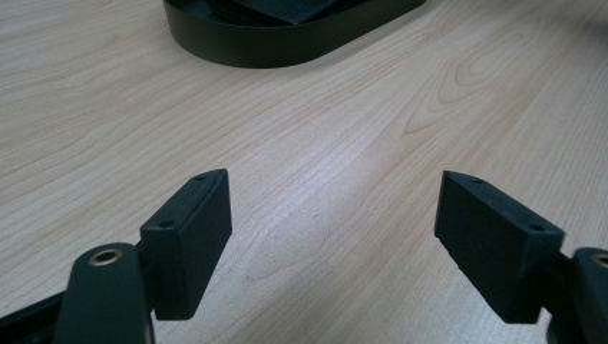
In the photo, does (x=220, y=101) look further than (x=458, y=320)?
Yes

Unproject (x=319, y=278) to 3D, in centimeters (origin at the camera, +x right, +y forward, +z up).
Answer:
(0.6, 13.4, -4.6)

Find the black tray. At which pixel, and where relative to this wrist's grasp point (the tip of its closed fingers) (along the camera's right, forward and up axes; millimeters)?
(287, 39), offset (-21, 104, 101)

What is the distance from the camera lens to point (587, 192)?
17.3 cm

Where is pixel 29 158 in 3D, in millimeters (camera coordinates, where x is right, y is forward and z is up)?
(-147, 165, 8)

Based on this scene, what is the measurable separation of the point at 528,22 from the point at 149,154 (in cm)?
36.7

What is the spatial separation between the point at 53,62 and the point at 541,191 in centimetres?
32.7

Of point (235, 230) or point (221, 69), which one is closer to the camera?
point (235, 230)

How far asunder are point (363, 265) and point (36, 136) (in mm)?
192

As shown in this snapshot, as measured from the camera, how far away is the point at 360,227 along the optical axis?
5.93 inches

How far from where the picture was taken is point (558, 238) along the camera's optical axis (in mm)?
63

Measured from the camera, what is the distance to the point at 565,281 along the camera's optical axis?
0.06 meters

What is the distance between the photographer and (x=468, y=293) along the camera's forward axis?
0.437 feet

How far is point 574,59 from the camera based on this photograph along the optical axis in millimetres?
267

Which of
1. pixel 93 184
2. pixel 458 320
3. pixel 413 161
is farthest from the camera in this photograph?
pixel 413 161

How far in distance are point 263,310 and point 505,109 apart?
20.8cm

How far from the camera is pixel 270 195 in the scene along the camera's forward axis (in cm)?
15.9

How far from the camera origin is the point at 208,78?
0.22 metres
